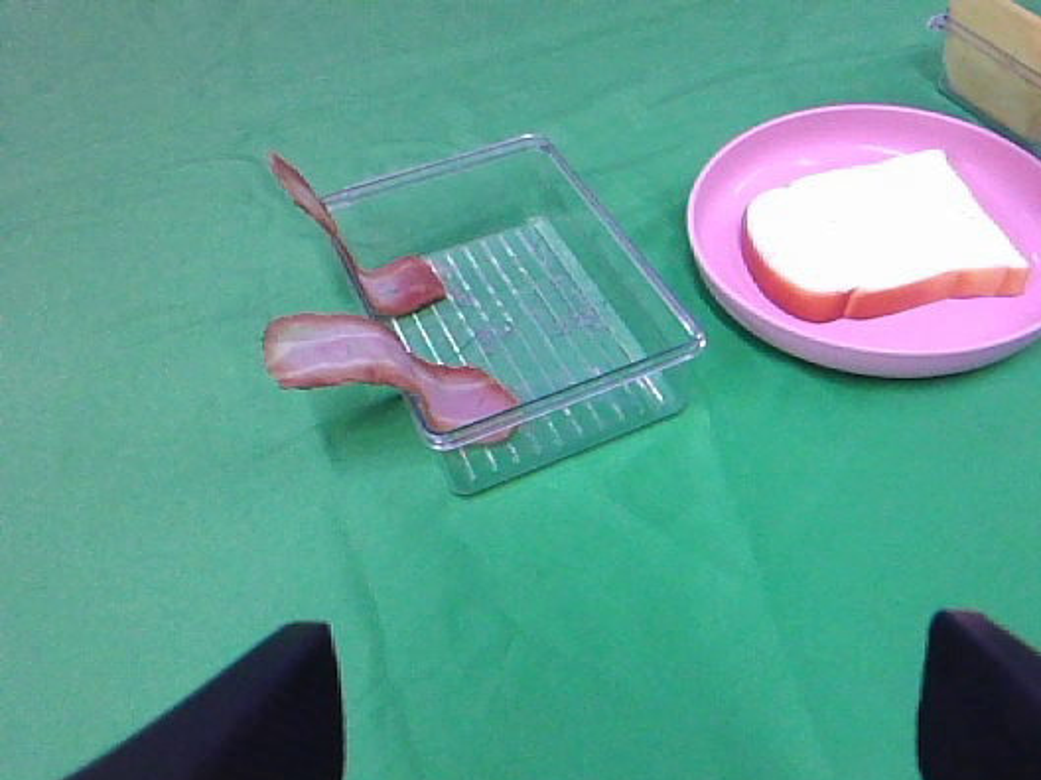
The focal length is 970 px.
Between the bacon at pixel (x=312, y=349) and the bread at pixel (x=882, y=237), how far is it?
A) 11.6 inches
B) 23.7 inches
A
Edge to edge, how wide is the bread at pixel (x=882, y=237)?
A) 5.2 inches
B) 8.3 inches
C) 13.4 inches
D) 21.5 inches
A
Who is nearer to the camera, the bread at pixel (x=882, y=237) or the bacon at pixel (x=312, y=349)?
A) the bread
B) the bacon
B
